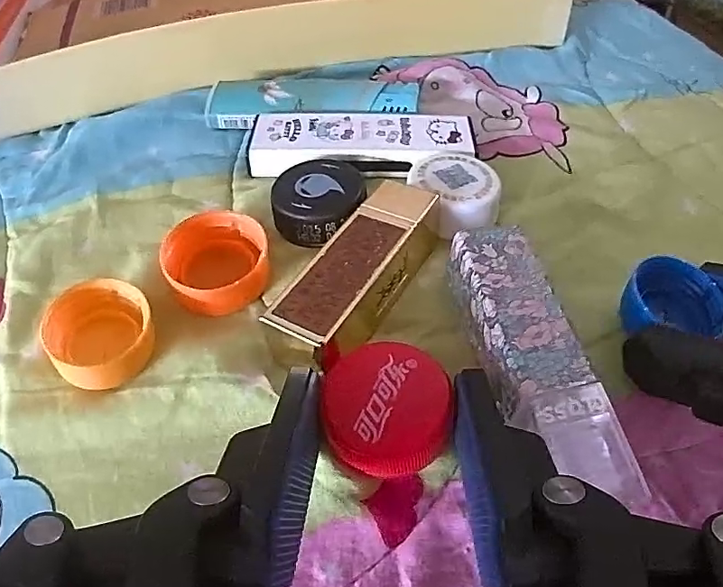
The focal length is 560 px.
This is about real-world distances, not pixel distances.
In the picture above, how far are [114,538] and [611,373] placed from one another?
121 millimetres

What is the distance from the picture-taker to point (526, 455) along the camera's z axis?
3.64 inches

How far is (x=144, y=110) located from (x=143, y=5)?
0.12 meters

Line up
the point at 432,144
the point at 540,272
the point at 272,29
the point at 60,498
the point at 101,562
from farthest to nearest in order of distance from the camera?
the point at 272,29 > the point at 432,144 > the point at 540,272 > the point at 60,498 > the point at 101,562

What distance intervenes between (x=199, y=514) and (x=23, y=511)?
2.68 inches

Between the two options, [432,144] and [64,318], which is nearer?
[64,318]

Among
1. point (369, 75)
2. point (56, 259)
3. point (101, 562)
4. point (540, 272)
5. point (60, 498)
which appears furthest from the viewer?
point (369, 75)

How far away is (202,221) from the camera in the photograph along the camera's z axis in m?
0.16

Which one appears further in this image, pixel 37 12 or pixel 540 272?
pixel 37 12

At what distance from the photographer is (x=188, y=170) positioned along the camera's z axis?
0.19 m

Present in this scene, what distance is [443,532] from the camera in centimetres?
11.1

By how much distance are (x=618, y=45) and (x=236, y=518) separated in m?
0.31

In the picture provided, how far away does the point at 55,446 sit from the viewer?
120 mm

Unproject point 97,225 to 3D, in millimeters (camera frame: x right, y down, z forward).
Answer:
(-87, -21, 168)

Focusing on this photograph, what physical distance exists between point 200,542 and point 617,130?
0.22m

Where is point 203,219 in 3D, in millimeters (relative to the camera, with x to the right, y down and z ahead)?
(-46, -21, 157)

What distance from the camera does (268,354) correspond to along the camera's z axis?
139 mm

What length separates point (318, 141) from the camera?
0.18 m

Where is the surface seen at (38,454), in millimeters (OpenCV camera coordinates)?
(-80, 42, 118)

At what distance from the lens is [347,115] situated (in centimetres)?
19.2

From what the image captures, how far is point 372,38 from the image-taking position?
0.23 metres

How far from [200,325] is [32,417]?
0.05 m

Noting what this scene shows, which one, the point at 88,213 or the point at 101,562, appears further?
the point at 88,213
